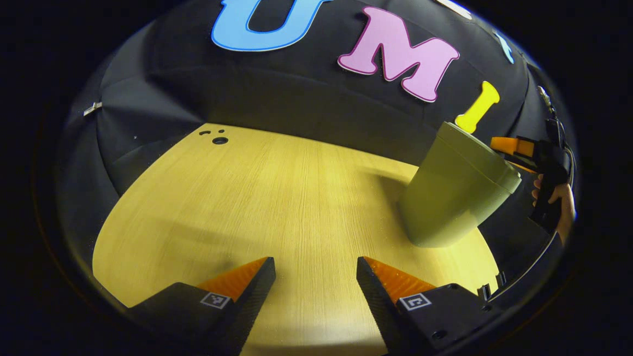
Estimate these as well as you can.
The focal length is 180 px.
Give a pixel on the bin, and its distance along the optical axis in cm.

(455, 195), 24.9 centimeters

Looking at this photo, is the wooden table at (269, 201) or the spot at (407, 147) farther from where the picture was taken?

the spot at (407, 147)

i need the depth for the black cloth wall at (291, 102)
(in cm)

approx. 51.5 centimeters

